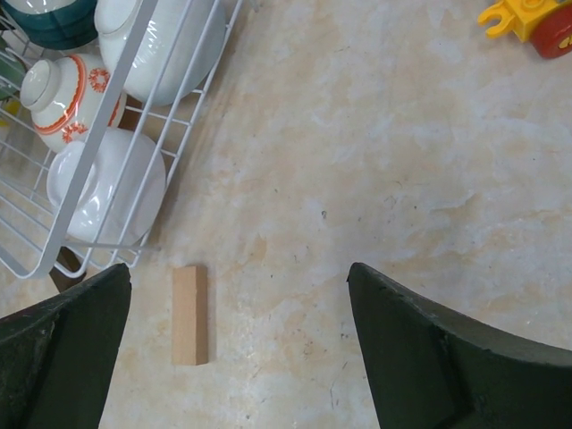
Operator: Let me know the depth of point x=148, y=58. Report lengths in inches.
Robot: Approx. 11.7 in.
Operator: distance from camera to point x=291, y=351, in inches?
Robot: Approx. 10.5 in.
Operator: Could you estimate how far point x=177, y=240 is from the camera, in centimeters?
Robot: Approx. 33.4 cm.
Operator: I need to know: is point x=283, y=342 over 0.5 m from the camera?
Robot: No.
